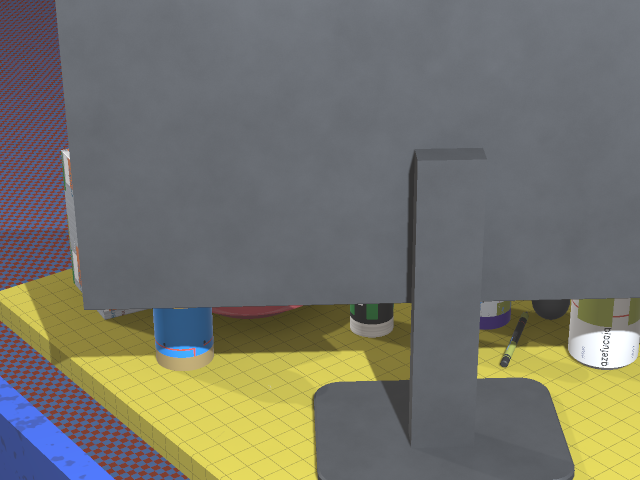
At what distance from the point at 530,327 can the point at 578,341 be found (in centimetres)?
8.8

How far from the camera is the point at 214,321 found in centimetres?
144.0

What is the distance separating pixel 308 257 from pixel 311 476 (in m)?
0.191

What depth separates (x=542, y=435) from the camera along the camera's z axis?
1226mm

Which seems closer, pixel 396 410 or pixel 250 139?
pixel 250 139

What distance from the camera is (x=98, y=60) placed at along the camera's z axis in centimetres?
107.8

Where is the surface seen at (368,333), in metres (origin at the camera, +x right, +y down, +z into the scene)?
(0.049, 0.095, 1.405)

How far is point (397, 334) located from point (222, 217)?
336 millimetres

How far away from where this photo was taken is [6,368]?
3088mm

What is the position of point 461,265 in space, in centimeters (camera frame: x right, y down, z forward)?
(11.6, 2.1, 113.5)

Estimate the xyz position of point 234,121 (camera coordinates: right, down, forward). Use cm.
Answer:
(-6.8, -9.4, 110.3)

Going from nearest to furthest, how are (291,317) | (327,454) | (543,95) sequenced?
1. (543,95)
2. (327,454)
3. (291,317)

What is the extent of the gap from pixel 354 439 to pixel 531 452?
0.154 metres

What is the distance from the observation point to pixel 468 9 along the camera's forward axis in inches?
42.10

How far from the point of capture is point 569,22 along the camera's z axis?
3.531 ft

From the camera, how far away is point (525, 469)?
1179 mm

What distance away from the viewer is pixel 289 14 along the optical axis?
1.067 meters

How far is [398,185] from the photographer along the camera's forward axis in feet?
3.711

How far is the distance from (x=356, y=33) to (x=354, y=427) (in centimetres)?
36.7

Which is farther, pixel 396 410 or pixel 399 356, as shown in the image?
pixel 399 356

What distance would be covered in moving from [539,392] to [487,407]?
0.187ft

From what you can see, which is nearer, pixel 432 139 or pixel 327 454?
pixel 432 139

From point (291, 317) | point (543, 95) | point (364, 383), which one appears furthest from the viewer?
point (291, 317)
